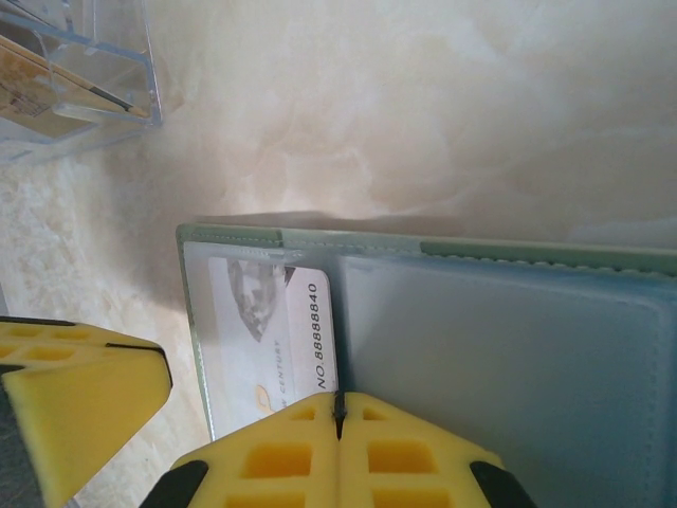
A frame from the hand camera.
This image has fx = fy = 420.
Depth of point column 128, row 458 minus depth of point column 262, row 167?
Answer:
~15.7 centimetres.
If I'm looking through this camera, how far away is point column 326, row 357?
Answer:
~10.1 centimetres.
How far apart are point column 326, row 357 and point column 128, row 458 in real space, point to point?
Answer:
~24.3 centimetres.
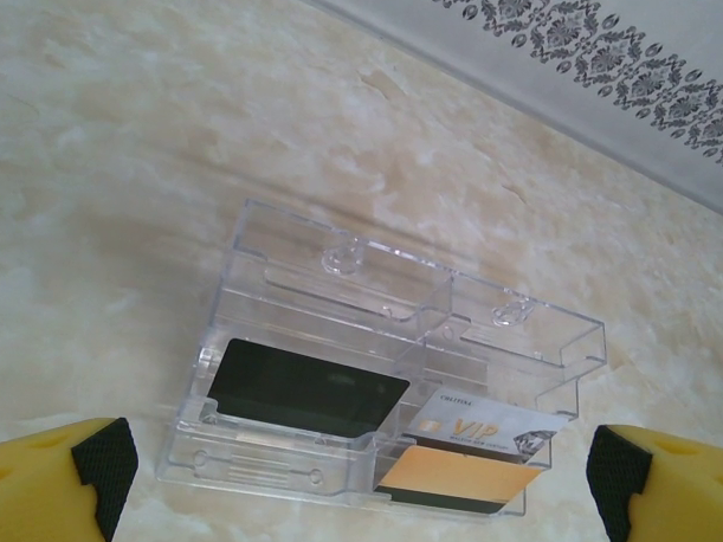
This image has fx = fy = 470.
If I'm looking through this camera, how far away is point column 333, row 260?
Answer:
~31.1 centimetres.
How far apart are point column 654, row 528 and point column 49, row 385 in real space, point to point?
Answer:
~23.9 centimetres.
